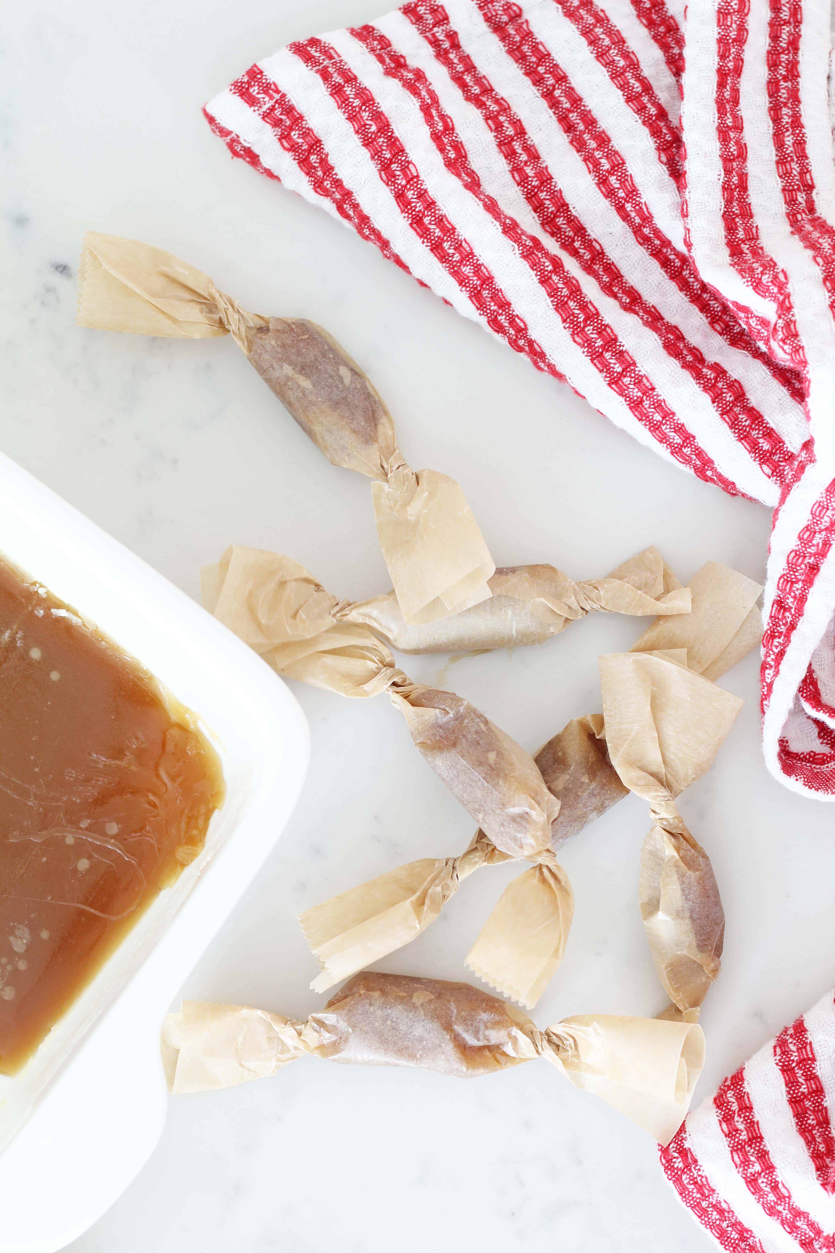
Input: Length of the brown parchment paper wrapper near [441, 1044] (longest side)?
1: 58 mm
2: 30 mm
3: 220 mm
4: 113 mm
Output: 4
